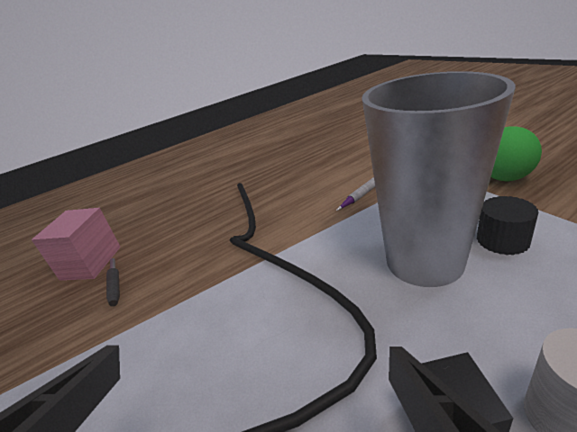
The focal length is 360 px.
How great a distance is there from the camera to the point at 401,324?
0.622 ft

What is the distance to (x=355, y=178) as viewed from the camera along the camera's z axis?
335 millimetres

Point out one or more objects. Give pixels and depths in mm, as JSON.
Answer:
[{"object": "plug", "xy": [113, 284], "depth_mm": 247}, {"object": "cap", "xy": [507, 225], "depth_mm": 209}, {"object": "ball", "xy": [517, 154], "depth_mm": 262}, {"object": "block", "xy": [77, 244], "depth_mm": 257}, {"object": "cup", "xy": [434, 166], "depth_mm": 159}, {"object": "pen", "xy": [358, 193], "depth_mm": 298}]

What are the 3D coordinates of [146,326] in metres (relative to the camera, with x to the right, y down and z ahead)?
(-0.088, 0.068, 0.219)

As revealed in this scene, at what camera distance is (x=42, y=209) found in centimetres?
39.7

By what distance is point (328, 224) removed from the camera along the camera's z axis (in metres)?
0.279

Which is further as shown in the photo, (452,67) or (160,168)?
(452,67)

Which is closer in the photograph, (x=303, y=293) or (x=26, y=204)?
(x=303, y=293)

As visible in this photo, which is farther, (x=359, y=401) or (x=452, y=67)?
(x=452, y=67)

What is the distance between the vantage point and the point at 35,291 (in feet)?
0.885

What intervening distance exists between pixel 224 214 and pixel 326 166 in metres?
0.119

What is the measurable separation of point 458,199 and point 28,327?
0.906 feet

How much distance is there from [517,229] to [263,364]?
0.539 feet

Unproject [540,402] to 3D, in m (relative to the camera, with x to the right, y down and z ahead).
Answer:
(0.093, 0.069, 0.131)

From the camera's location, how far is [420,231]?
184 mm

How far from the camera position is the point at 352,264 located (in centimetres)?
23.6

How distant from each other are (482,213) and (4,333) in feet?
1.048

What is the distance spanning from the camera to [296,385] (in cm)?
17.0
